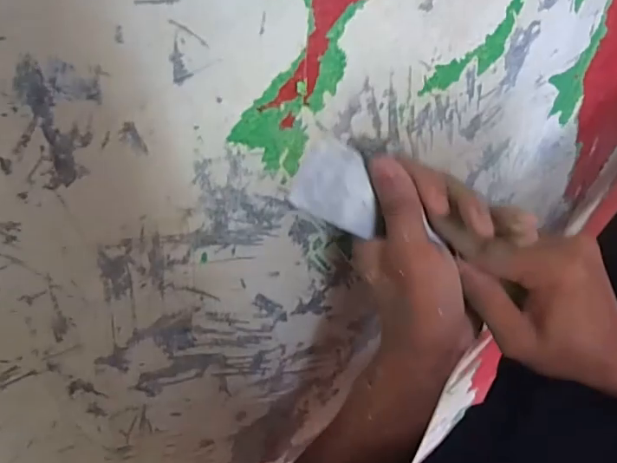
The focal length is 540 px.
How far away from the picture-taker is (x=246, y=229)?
0.887 ft

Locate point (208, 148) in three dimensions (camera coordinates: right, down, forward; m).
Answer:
(-0.044, -0.035, 0.222)

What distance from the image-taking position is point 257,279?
302 millimetres

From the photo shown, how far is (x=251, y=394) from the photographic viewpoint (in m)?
0.374

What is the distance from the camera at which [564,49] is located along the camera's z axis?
398mm

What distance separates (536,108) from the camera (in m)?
0.431

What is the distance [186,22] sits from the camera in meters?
0.178

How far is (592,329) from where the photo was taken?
0.259 meters

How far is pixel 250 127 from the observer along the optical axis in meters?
0.232

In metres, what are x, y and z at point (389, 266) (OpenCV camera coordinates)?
(0.042, 0.018, 0.275)

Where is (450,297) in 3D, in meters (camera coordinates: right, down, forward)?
(0.073, 0.035, 0.270)

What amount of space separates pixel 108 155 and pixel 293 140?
0.096m

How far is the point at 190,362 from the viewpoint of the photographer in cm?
30.1
